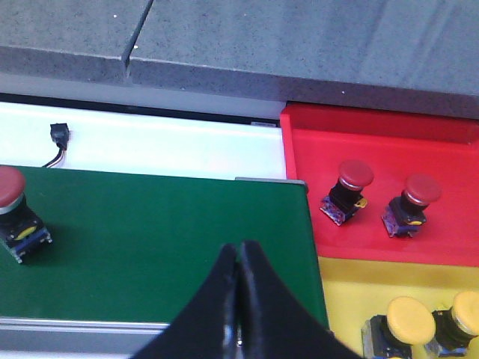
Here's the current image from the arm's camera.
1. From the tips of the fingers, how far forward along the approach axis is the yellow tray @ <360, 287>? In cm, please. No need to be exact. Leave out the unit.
22
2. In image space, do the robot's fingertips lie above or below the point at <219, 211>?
below
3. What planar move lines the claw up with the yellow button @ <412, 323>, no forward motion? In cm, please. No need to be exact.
13 right, 14 down
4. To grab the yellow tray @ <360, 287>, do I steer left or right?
right
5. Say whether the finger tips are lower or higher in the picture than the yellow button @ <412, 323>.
higher
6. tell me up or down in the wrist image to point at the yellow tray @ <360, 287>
down
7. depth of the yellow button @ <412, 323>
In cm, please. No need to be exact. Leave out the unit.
29
